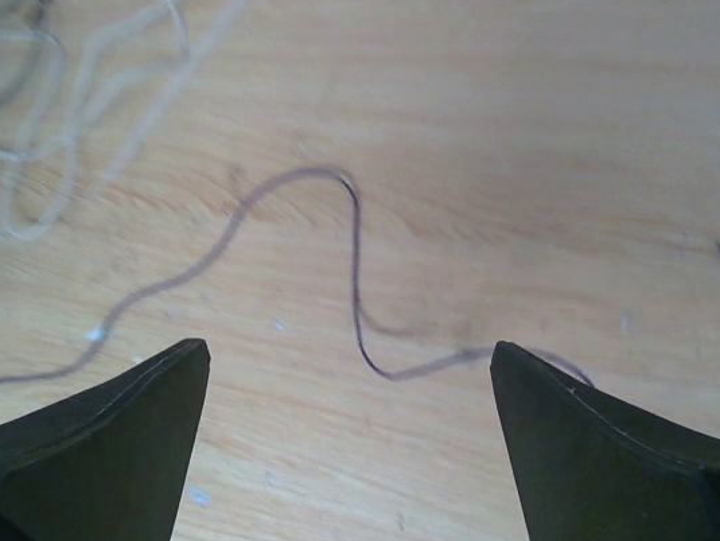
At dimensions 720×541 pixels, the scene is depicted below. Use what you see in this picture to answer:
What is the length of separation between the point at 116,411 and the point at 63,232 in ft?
0.955

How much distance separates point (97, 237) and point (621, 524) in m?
0.330

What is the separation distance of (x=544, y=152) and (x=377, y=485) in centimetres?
18.6

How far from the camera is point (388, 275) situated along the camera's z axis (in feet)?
0.904

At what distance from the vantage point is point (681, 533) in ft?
0.207

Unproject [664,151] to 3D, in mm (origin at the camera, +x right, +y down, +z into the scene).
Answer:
(141, -55, 245)

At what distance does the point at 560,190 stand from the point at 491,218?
3.5 centimetres

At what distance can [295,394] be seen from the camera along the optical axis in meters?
0.283

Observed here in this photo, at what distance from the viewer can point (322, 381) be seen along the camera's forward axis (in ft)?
0.916

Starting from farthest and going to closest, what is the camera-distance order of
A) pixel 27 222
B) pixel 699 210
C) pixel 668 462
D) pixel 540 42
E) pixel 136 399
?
pixel 27 222
pixel 540 42
pixel 699 210
pixel 136 399
pixel 668 462

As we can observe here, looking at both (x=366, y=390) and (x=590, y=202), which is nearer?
(x=590, y=202)

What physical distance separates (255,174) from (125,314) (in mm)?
116

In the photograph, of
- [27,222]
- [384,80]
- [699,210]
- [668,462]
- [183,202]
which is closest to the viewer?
[668,462]

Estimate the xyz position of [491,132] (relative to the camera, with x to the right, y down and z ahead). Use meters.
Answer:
(0.067, -0.069, 0.268)

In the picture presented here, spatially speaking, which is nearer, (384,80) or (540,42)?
(540,42)

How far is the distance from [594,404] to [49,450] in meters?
0.090

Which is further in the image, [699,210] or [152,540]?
[699,210]

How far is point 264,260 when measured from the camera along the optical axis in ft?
0.972

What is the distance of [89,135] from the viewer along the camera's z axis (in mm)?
341

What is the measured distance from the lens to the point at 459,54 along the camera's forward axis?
0.277 metres

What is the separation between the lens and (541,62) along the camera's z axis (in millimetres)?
265

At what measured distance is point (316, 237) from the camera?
0.948ft

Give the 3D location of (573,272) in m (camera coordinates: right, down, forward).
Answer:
(0.102, 0.001, 0.250)
